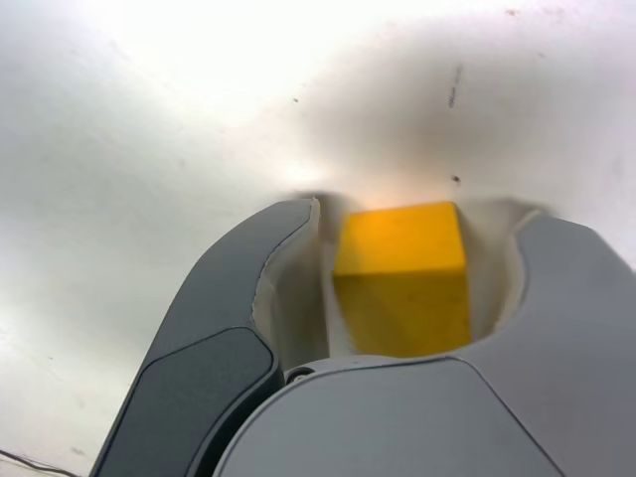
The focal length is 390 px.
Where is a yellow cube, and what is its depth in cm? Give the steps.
Location: (400, 283)
Edges: (336, 290), (465, 275)
Apparent size = √((465 - 336)² + (290 - 275)²) = 130 px
True size ≈ 3.8 cm
Depth = focal length · true size / apparent size = 390 · 3.8 / 130 = 11.4 cm
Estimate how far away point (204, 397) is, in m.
0.064
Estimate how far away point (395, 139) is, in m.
0.133
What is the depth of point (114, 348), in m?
0.237
